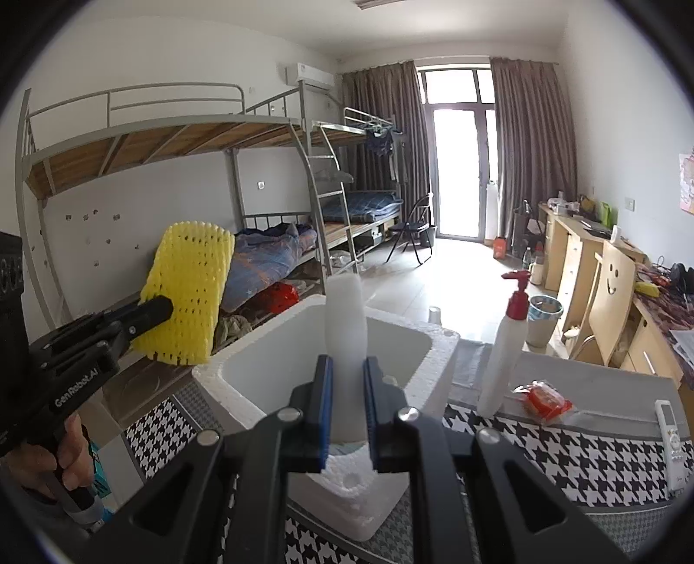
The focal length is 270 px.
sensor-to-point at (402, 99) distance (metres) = 2.93
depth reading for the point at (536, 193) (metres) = 2.59
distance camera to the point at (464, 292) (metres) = 2.22
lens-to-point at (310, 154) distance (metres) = 1.81
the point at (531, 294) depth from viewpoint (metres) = 2.03
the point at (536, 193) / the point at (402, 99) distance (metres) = 2.22
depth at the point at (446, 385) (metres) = 0.22
